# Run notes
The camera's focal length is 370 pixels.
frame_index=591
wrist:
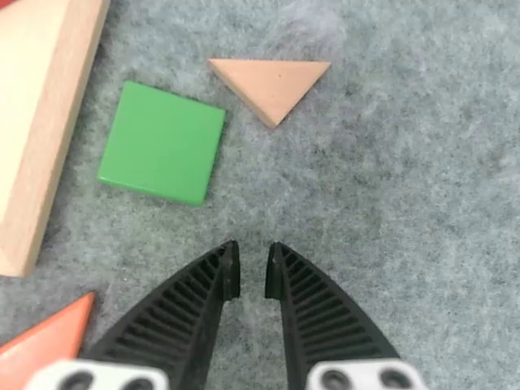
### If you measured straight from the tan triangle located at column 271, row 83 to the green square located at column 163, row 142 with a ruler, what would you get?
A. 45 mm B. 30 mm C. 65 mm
A

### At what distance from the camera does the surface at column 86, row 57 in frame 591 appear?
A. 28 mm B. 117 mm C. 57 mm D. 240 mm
B

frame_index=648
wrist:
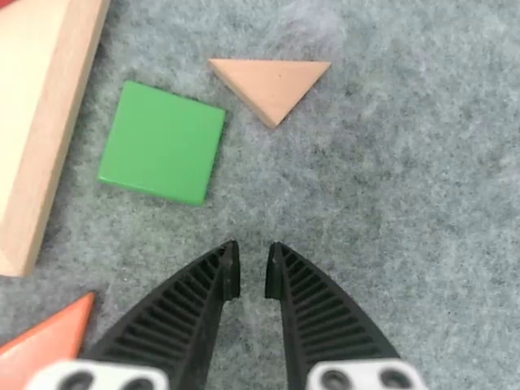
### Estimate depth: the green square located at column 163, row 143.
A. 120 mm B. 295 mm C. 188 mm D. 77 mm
A

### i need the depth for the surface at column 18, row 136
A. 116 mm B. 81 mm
A

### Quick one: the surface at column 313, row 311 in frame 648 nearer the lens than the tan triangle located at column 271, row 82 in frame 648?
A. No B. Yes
B

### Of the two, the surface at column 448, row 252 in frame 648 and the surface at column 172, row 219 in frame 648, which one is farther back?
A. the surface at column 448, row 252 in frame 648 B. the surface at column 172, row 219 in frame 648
A

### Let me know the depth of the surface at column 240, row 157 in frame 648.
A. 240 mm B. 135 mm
B

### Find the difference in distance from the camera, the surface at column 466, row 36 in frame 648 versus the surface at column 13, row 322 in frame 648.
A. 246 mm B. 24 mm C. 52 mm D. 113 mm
C

